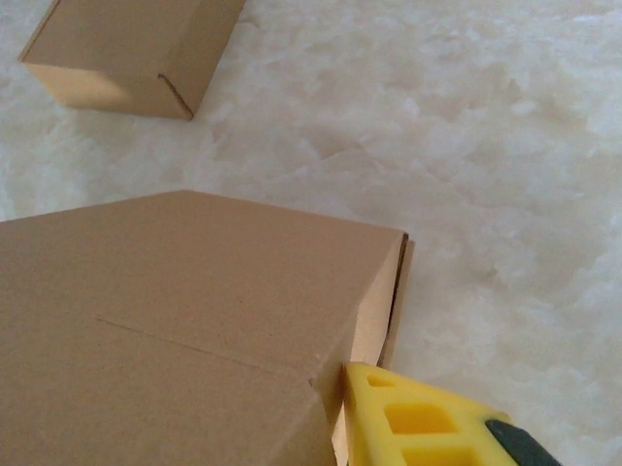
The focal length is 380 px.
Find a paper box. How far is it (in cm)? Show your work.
Position in the image: (141, 57)
Opposite edges: (20, 59), (219, 59)
Span in the image = 219 - 20 = 199 px
Real span ~ 16.7 cm
Depth = focal length * real span / span in the image = 380 * 16.7 / 199 = 31.9 cm
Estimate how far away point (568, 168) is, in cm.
25.3
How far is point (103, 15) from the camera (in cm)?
32.6
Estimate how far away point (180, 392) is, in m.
0.064
